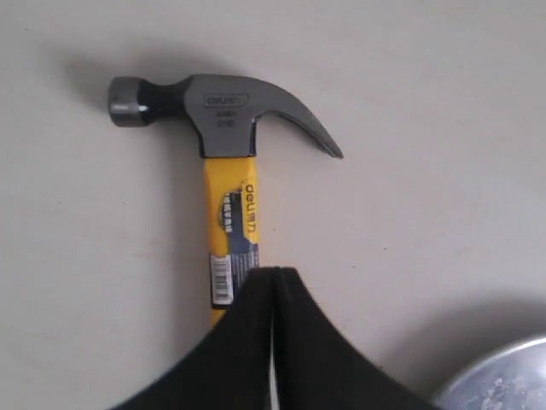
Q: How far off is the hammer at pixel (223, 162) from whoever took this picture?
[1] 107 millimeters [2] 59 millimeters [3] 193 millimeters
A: 3
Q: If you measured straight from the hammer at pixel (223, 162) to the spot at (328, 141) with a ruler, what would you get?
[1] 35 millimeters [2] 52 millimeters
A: 2
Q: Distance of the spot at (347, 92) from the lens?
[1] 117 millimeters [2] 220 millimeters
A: 2
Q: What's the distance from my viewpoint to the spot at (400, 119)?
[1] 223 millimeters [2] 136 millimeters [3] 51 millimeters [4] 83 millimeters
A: 1
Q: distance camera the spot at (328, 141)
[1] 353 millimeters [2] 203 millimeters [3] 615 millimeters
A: 2
